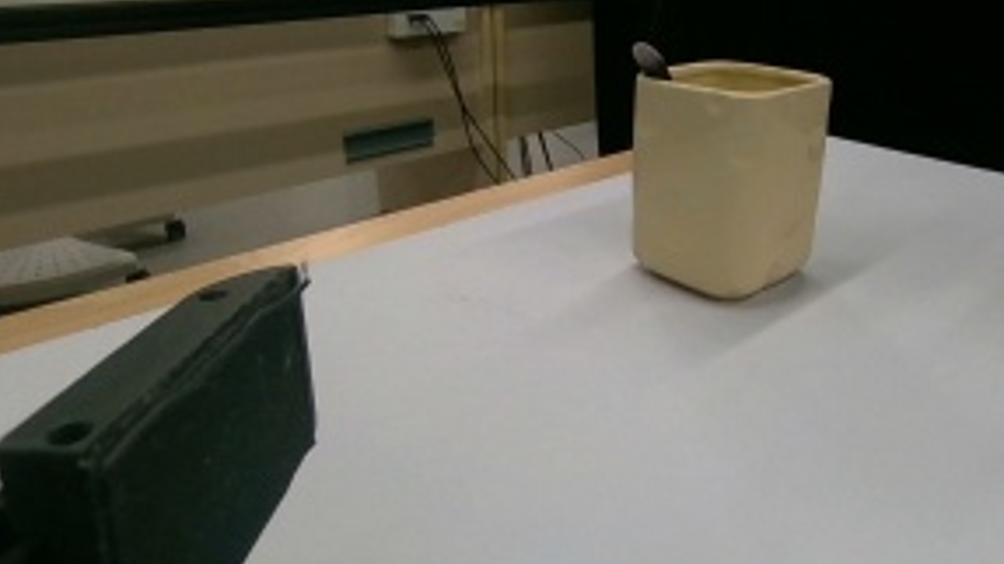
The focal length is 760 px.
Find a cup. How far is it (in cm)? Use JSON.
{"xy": [732, 173], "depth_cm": 36.1}
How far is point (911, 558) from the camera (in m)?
0.234
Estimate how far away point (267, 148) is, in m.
1.464
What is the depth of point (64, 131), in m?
1.224
